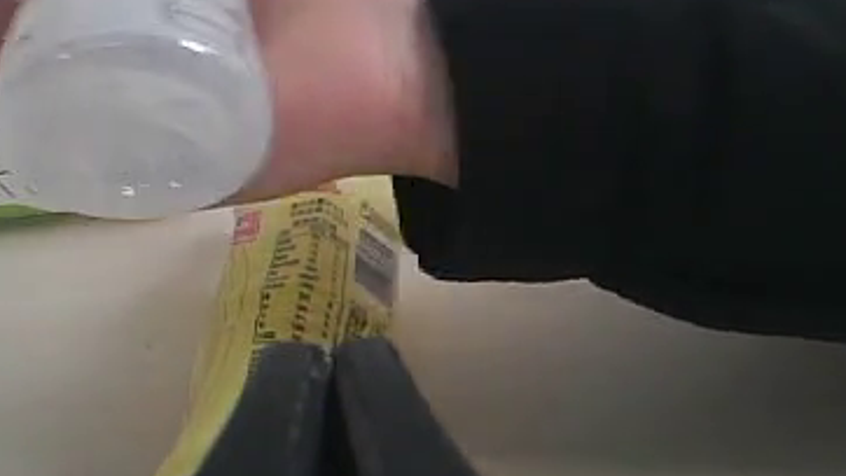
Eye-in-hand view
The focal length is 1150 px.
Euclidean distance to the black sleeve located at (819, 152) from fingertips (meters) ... 0.188
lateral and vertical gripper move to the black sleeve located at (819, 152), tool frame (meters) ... 0.117 to the right, 0.029 down
